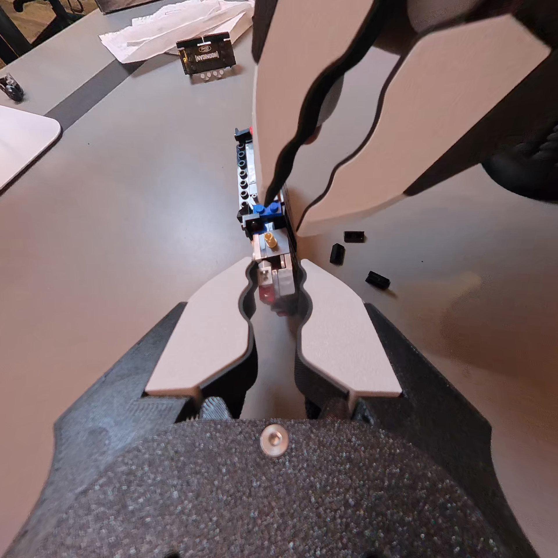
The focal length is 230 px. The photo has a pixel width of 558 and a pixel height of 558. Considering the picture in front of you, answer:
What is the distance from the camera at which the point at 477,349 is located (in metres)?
0.158

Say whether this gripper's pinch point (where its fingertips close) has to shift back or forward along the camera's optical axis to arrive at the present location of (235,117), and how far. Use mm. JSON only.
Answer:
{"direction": "forward", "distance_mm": 125}

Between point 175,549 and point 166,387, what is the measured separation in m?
0.032

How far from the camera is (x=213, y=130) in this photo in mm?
261

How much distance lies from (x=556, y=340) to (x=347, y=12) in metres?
0.223

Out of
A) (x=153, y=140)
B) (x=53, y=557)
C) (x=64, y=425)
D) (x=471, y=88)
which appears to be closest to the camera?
(x=53, y=557)

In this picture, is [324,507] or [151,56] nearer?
[324,507]

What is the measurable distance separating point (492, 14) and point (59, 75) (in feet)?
1.612

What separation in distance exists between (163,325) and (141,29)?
48.2 cm

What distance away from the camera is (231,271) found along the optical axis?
111 mm

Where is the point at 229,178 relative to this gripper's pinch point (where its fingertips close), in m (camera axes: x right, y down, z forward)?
(-0.048, -0.089, 0.088)

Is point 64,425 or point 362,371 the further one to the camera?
point 64,425

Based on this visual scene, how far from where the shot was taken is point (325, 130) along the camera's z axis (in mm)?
252

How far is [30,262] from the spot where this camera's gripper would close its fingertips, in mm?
223

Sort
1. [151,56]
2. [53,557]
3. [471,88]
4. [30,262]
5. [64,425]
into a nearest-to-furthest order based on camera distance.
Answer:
1. [53,557]
2. [471,88]
3. [64,425]
4. [30,262]
5. [151,56]

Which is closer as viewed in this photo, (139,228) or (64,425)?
(64,425)

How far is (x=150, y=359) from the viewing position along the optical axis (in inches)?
2.74

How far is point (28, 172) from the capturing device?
0.813ft

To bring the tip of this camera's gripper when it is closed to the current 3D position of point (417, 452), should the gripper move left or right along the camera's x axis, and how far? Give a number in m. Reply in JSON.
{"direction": "right", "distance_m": 0.029}

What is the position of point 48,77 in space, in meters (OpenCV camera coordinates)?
(-0.316, -0.275, 0.320)

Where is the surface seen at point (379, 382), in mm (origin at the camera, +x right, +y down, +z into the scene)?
(28, 29, 65)

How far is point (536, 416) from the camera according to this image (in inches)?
5.56

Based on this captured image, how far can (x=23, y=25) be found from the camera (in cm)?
190.7

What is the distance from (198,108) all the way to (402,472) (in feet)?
1.165

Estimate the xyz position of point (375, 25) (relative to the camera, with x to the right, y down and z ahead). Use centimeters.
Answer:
(2.8, -7.4, 6.8)

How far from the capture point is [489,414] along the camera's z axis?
0.143 metres

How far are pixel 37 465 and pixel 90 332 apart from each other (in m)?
0.082
